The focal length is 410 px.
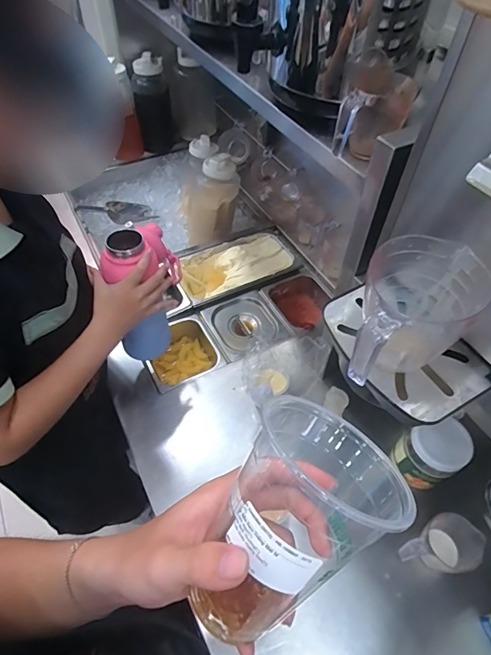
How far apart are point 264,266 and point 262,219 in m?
0.199

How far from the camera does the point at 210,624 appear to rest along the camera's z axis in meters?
0.235

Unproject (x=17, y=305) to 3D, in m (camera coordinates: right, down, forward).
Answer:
(-0.287, -0.028, 0.511)

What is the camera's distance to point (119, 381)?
2.670 feet

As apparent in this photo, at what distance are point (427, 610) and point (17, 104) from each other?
93.2 centimetres

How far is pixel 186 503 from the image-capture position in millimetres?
261

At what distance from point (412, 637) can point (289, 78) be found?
32.38 inches

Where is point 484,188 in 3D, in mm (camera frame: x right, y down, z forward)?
(173, -100, 295)

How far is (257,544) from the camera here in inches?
8.14

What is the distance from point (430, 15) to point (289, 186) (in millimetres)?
612

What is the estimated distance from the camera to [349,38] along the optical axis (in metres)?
0.541

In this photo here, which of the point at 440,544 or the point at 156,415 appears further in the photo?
the point at 156,415

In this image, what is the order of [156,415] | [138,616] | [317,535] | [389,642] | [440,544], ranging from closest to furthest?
[317,535], [138,616], [389,642], [440,544], [156,415]

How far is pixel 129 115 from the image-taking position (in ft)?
3.920

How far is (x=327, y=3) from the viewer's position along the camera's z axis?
0.515m

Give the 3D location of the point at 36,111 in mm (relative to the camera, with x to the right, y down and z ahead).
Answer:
(-312, -322, 607)

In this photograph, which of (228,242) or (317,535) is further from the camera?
(228,242)

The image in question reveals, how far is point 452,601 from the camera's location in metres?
0.607

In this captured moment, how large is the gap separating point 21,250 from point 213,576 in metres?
0.468

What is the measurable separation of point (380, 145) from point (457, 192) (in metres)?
0.101

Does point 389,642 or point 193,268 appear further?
point 193,268

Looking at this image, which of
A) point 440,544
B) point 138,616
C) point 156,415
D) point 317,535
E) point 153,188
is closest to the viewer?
point 317,535

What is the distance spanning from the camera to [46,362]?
0.573m
